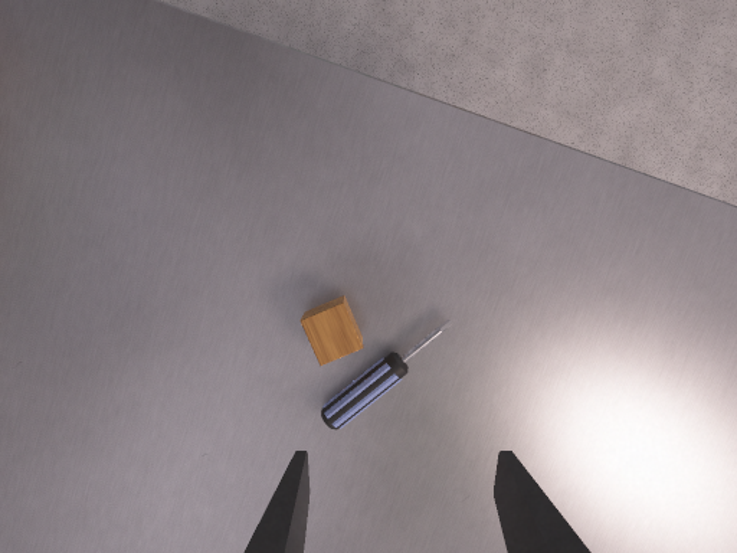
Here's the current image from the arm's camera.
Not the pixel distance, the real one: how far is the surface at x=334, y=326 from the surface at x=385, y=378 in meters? 0.059 metres
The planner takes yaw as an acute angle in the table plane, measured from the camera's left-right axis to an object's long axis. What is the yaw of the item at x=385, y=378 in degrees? 39°
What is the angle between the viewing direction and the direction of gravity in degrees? 7°
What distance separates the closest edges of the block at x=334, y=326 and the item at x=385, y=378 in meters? 0.021 metres
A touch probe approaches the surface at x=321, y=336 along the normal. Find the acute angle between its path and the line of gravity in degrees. 0°
